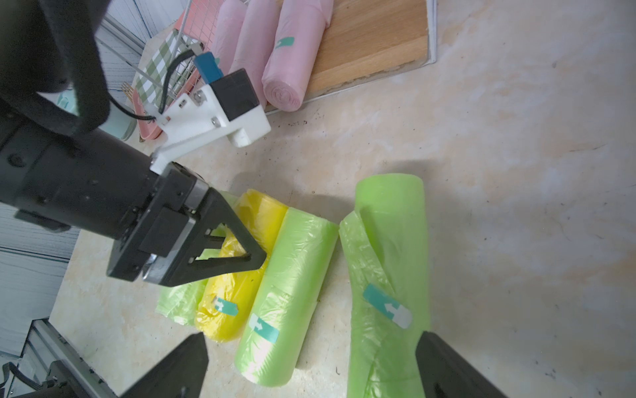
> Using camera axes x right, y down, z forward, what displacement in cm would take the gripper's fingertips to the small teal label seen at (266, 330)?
[-3.6, 3.3, 7.3]
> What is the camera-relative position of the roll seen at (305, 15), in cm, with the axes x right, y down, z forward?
[-0.8, -18.4, 22.5]
